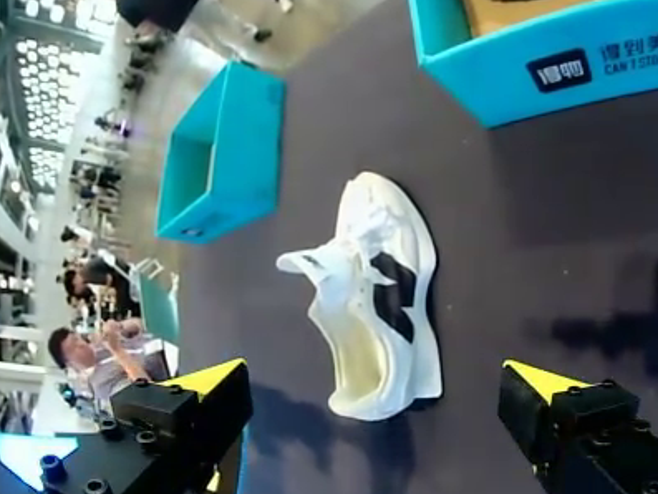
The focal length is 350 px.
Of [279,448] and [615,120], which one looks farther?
[279,448]

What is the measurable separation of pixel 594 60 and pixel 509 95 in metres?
0.095

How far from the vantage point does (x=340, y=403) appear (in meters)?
0.325

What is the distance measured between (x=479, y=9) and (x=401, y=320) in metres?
0.418

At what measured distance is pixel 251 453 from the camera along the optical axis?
0.652 meters

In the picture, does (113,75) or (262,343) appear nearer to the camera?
(262,343)

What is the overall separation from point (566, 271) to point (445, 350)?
161 millimetres

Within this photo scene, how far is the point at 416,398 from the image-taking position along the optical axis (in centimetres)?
38.3

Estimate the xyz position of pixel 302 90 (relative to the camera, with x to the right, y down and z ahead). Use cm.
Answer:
(-6.0, -31.0, 64.6)

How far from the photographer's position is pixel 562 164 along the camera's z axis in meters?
0.284

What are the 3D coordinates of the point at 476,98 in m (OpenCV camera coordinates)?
(0.140, -0.146, 0.296)

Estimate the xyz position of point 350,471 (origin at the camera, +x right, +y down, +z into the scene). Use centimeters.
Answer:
(2.1, 33.6, 44.4)

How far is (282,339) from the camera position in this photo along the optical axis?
59.1cm

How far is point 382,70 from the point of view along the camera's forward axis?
490mm

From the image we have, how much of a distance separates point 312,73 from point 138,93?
710.9cm

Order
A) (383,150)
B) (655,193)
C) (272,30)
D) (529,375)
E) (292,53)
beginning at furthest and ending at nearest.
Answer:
(272,30) → (292,53) → (383,150) → (655,193) → (529,375)

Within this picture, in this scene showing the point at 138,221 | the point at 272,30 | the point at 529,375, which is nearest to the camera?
the point at 529,375

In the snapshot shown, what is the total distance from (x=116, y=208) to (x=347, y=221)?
22.115ft

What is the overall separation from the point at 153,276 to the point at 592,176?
457.3 centimetres

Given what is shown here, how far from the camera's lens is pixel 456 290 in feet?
1.193

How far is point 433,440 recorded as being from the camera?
35.6 cm

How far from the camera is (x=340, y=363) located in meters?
0.360

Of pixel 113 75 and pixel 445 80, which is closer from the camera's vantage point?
pixel 445 80
